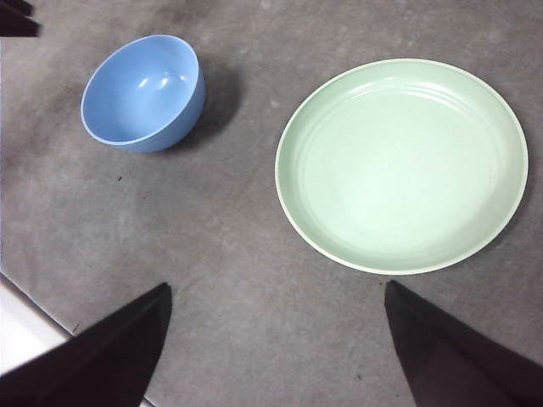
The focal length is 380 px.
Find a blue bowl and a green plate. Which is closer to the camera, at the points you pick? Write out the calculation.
Blue bowl: pixel (142, 102), depth ≈ 44.4 cm
Green plate: pixel (402, 157), depth ≈ 34.1 cm
Compare the depths: 34.1 < 44.4
Closer to the camera: green plate
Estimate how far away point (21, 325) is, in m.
0.385
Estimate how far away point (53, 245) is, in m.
0.413
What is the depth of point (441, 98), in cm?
34.9
